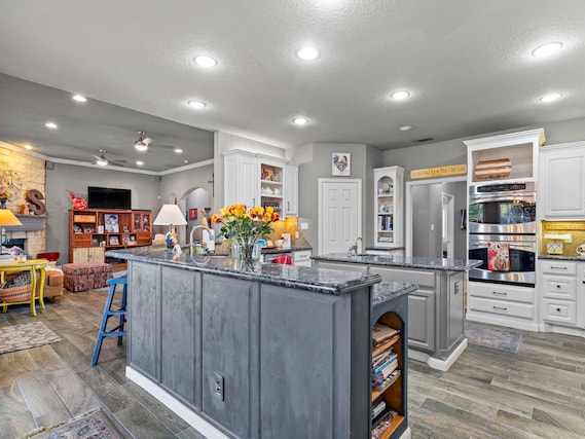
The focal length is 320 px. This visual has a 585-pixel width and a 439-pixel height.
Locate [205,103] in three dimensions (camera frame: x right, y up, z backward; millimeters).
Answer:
(-1043, 1390, -3904)

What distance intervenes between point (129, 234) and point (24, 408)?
25.1 feet

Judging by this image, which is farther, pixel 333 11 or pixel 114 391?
pixel 114 391

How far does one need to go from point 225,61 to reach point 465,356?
362 centimetres

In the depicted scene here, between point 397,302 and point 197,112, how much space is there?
357 cm

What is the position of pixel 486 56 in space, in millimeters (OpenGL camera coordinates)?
(1661, 1396, -2694)

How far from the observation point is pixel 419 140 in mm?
5399

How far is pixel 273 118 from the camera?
4431 mm

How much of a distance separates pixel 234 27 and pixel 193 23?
0.94 ft

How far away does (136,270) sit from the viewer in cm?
279

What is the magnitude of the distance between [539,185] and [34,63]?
5618mm

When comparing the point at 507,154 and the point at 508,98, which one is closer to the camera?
the point at 508,98

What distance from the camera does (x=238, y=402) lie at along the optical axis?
1.81 metres

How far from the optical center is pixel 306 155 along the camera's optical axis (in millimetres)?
5866

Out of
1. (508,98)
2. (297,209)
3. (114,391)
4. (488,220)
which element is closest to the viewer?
(114,391)

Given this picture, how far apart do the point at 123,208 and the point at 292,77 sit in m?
7.93

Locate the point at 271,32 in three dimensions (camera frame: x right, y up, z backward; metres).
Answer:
(-0.15, 1.40, -2.43)

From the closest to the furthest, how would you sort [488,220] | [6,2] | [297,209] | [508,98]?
[6,2], [508,98], [488,220], [297,209]

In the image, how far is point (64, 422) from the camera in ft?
7.23

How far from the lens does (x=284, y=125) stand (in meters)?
4.75

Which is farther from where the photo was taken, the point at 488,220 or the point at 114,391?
the point at 488,220

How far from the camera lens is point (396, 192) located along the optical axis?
18.5 ft

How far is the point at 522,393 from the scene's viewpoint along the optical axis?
2449mm
